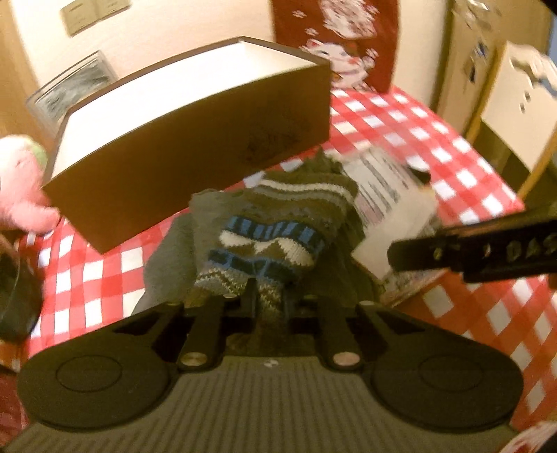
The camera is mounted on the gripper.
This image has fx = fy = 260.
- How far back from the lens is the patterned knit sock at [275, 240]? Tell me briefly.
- About 6 inches.
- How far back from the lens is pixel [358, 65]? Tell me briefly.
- About 15 inches.
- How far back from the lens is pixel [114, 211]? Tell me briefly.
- About 9 inches.
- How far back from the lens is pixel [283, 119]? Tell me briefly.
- About 11 inches.
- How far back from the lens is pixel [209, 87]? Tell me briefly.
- About 17 inches.
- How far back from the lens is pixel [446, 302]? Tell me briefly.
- About 7 inches.
